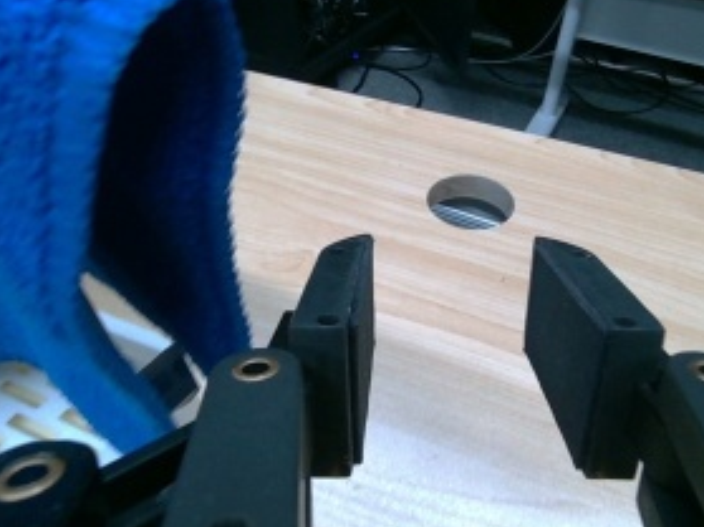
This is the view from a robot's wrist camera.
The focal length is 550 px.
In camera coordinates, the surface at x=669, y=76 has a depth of 66 inches.
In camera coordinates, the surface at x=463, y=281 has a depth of 11 inches.
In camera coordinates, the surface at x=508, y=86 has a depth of 67 inches.
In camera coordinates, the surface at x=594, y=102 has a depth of 64 inches.
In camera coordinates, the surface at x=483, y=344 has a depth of 9 inches.
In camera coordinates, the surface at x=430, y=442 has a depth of 8 inches.
